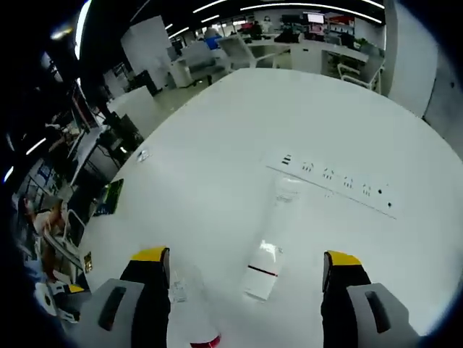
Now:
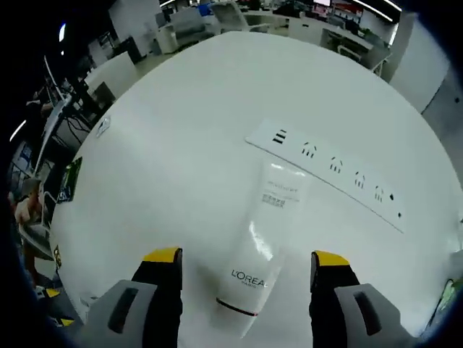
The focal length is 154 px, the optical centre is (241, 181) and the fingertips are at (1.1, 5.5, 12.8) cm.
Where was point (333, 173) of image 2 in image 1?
[328, 181]
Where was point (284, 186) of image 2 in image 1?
[292, 197]
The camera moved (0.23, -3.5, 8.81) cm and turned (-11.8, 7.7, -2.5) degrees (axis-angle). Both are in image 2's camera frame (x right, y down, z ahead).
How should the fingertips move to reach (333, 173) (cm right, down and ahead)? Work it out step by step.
In image 1: (328, 181)
Lens distortion: large, but it has little effect on this depth
Without the rotation = (328, 181) rotated by (11.8, -7.7, 2.5) degrees = (304, 153)
Parallax in x = 304 - 333 = -29 px
Pixels from centre = 304 - 241 = 63 px
Depth = (focal length * move right - pixels from centre * move ahead) / parallax = (154 * 0.23 - 63 * 8.81) / (-29) = (35.42 - 555.03) / (-29) = -519.61 / (-29) = 17.9 cm
Right of the camera ≈ 12.4 cm
Down from the camera ≈ -1.1 cm
From the fingertips = (right, down, depth) - fingertips = (12.4, -1.1, 17.9) - (1.1, 5.5, 12.8) = (11.3, -6.6, 5.1) cm
Between the fingers? no
